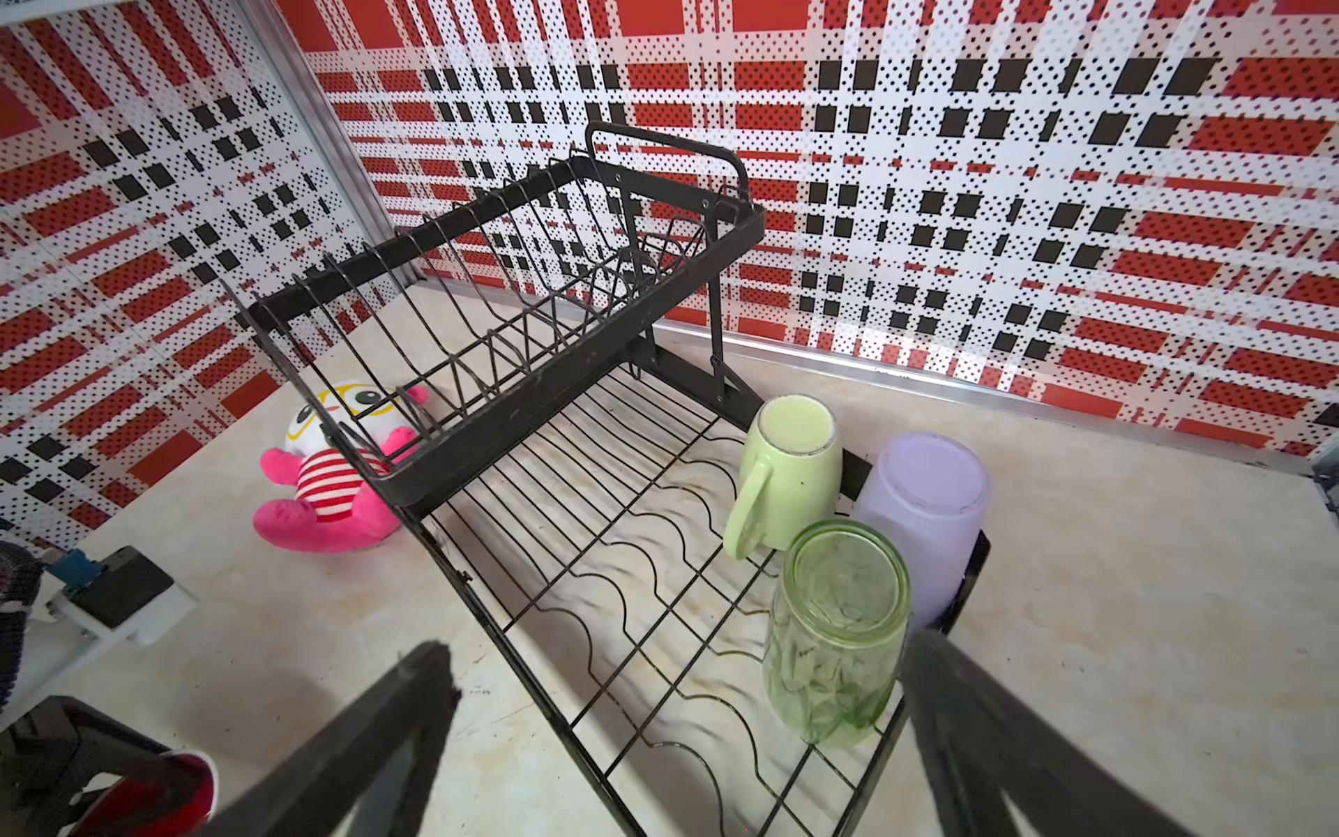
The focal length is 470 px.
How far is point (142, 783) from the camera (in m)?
0.271
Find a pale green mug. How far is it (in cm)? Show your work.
Position in the image: (792, 448)
Edge pixels: (773, 547), (808, 396)
Span in pixels = √((808 - 773)² + (547 - 396)²) = 155 px
Physical span ≈ 11.9 cm
Depth = focal length × physical span / span in pixels = 470 × 11.9 / 155 = 36.1 cm
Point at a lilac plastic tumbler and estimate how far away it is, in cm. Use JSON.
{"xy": [923, 501], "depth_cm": 26.8}
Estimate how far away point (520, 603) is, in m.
0.403
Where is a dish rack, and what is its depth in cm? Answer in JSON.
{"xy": [560, 486], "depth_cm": 47.7}
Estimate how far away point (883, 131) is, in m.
0.436
